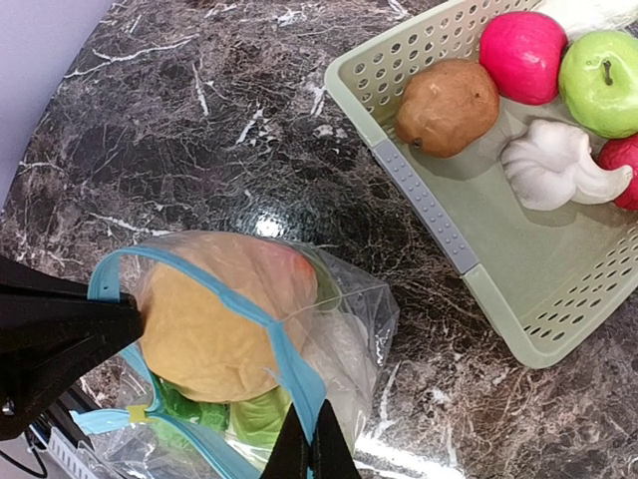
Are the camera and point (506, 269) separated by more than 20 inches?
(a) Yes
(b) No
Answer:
(b) No
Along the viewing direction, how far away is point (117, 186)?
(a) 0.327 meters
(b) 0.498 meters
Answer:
(a) 0.327 meters
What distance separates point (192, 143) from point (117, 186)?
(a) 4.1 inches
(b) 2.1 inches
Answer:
(a) 4.1 inches
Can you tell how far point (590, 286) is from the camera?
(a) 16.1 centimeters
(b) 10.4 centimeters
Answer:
(a) 16.1 centimeters
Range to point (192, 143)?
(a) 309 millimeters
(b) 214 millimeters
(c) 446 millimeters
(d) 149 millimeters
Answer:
(a) 309 millimeters
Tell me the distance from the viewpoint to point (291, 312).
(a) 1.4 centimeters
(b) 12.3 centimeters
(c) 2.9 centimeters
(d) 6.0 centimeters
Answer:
(b) 12.3 centimeters
